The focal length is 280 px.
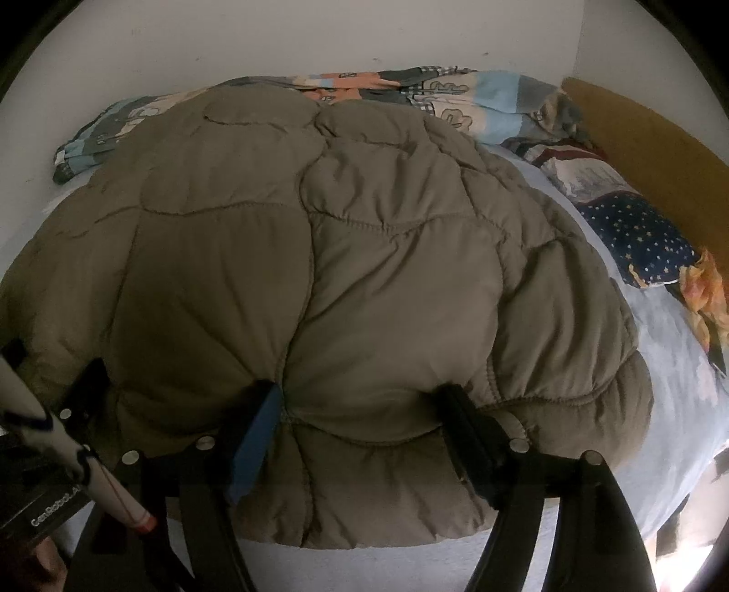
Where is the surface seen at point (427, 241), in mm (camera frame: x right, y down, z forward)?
(28, -30, 111)

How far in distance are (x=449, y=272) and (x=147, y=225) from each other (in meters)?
0.137

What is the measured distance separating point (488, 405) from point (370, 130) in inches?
7.48

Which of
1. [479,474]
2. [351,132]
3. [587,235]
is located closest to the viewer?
[479,474]

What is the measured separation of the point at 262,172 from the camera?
11.9 cm

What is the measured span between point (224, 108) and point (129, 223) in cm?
13.7

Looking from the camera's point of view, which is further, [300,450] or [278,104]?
[278,104]

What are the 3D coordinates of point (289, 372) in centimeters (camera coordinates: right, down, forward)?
(-2.6, 2.2, 10.1)

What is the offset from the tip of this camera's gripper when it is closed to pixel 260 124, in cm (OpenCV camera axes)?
(-6.7, -16.4, 2.0)

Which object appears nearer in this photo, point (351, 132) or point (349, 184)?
point (349, 184)

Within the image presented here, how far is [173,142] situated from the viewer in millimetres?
136

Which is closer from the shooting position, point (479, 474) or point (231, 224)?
point (479, 474)

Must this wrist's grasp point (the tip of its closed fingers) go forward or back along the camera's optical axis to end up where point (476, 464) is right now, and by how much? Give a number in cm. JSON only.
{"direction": "back", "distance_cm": 5.8}

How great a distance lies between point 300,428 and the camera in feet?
0.327

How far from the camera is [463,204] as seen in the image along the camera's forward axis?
0.419 ft

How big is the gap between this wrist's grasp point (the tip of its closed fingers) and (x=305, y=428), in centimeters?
3.7

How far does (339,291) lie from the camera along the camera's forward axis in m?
0.104

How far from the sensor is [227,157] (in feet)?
0.395

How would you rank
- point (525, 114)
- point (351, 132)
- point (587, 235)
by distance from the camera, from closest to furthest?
point (351, 132), point (587, 235), point (525, 114)

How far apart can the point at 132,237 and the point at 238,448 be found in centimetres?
10.4

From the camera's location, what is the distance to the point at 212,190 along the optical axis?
10.8 cm

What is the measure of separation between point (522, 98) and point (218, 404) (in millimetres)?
859

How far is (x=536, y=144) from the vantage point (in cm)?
58.9

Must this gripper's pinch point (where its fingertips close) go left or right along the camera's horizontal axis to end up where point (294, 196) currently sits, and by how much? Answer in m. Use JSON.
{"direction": "left", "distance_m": 0.030}

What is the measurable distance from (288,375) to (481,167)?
20.9cm

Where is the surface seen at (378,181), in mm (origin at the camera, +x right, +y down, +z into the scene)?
(9, -63, 124)

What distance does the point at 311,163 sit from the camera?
0.431 feet
